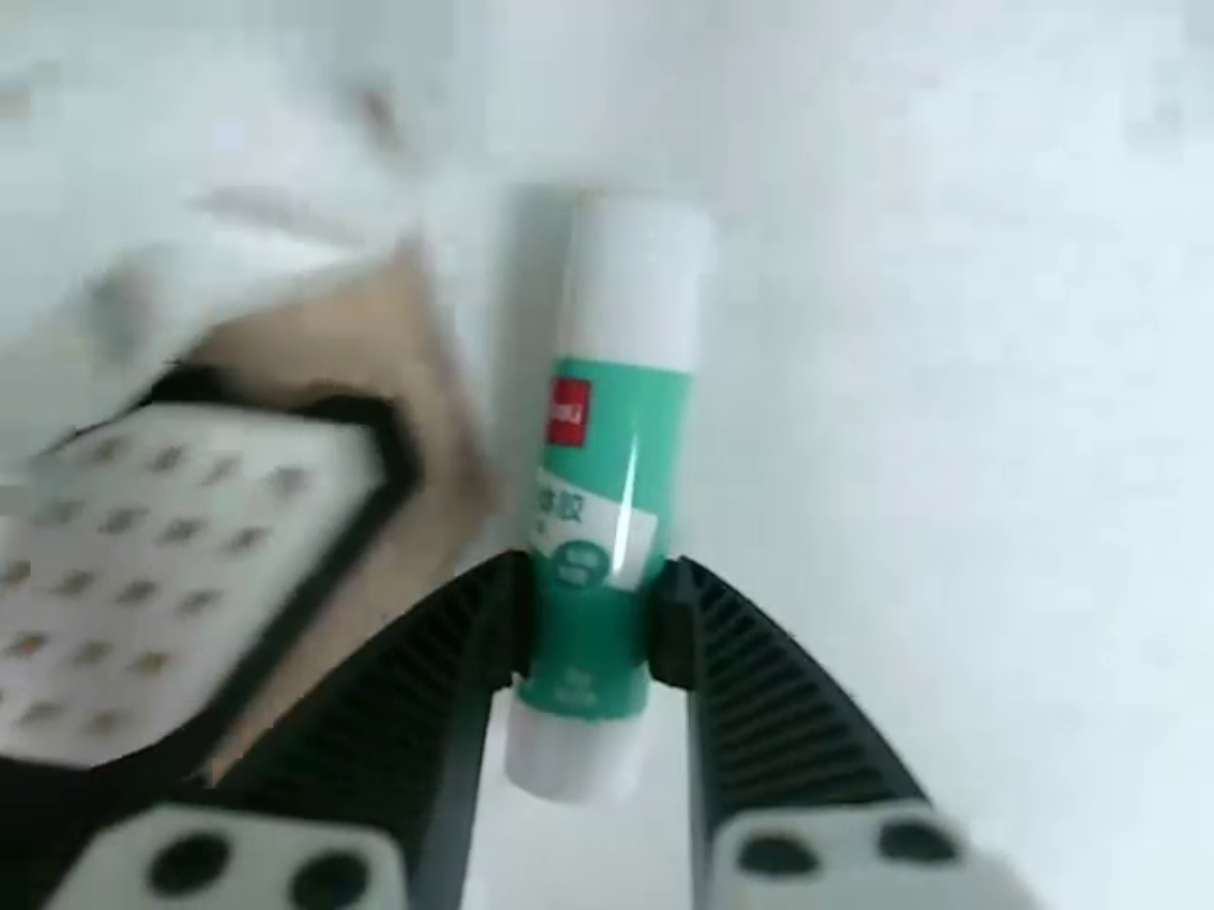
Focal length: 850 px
If the wrist turned the camera toward the white perforated plate at (133,493), would it be turning right or left? Left
With the camera turning rightward, would whatever is at the centre of the current view leave the shot later or earlier than the white perforated plate at (133,493)? Later
